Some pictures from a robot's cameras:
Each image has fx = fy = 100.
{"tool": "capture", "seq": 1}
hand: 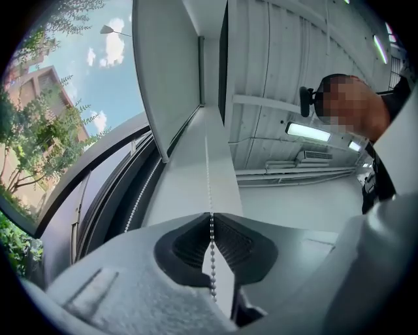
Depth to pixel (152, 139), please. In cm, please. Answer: 30.2
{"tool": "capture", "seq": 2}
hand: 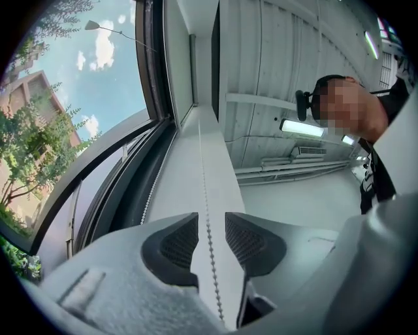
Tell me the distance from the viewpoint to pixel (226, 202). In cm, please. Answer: 21.5
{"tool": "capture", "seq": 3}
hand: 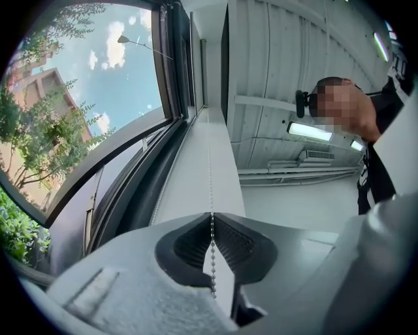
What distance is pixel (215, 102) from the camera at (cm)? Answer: 109.0
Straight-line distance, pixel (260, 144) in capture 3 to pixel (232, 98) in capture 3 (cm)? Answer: 104.5
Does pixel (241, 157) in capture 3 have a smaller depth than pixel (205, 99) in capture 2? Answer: No
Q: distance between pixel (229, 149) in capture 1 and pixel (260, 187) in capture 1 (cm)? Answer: 203.9
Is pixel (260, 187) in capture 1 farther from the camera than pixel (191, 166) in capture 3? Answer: Yes
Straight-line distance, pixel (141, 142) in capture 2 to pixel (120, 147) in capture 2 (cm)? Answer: 13.0
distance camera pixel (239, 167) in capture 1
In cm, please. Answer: 214.1
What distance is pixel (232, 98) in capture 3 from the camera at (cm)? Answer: 110.2
